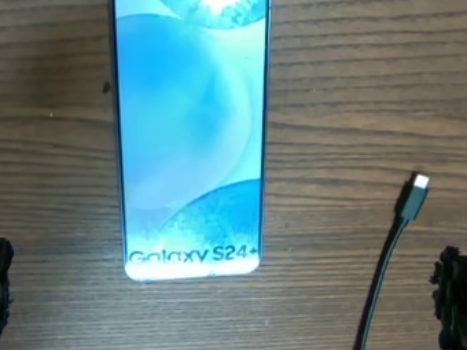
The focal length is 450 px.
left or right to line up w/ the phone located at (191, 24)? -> left
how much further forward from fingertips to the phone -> 5.5 inches
